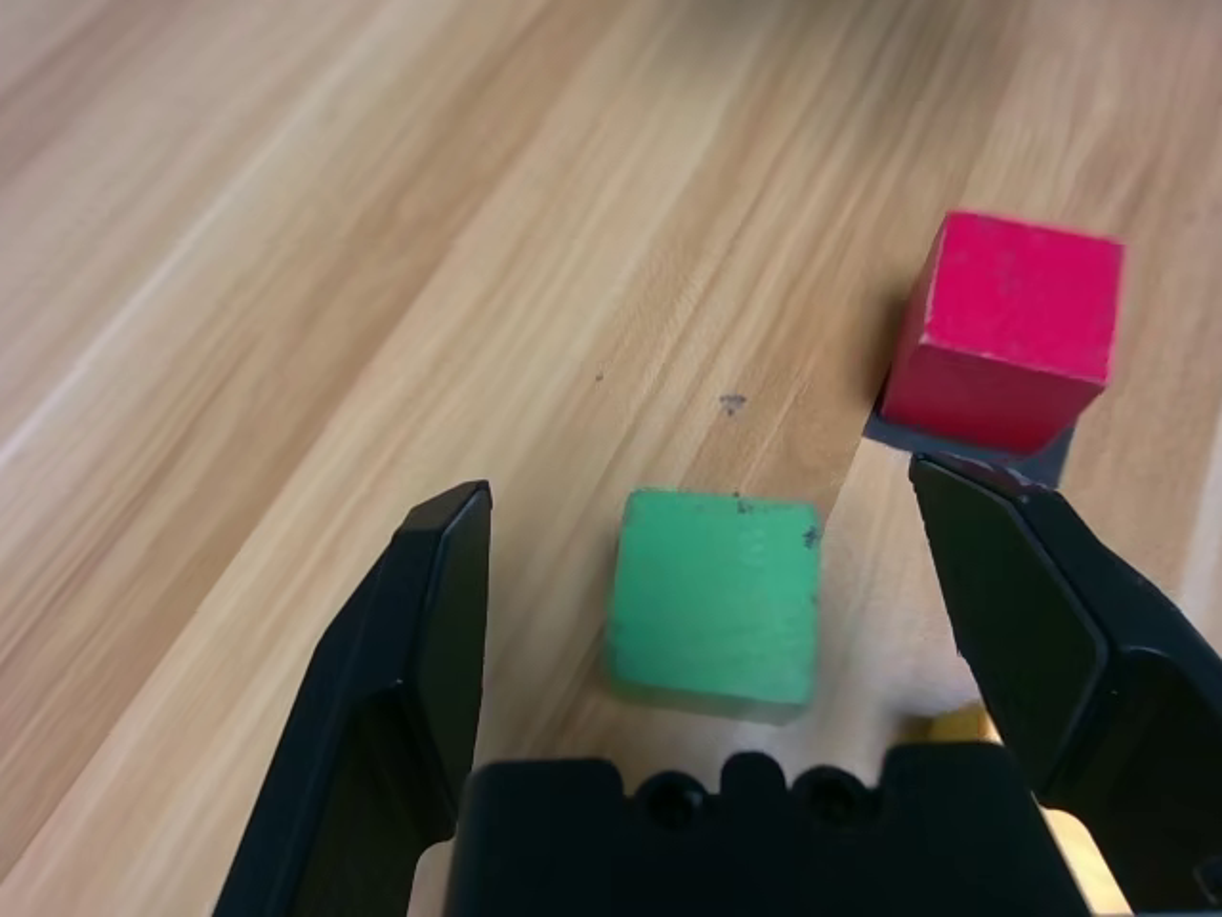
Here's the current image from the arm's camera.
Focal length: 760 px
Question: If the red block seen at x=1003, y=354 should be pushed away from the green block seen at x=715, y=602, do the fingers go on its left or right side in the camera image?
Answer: Left.

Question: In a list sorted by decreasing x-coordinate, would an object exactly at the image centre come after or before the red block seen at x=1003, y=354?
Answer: After.

